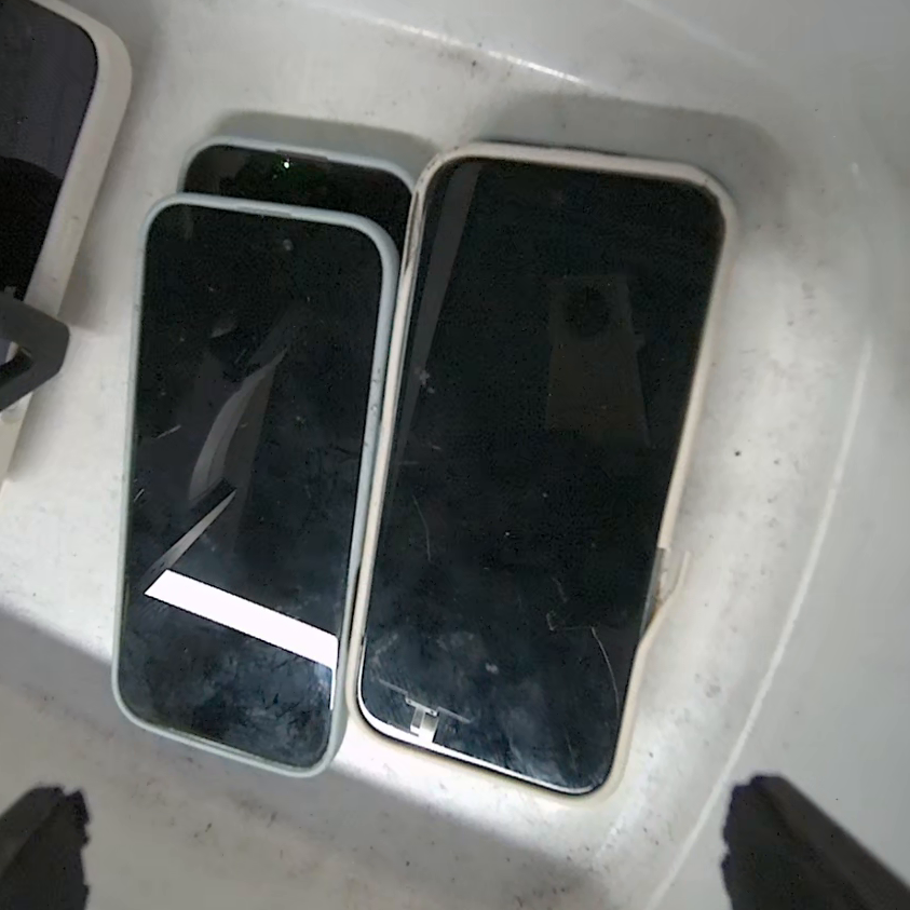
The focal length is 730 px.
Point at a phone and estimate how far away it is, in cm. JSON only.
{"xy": [270, 284], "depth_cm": 20.2}
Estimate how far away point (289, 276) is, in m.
0.200
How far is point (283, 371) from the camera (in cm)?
20.4
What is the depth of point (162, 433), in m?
0.217
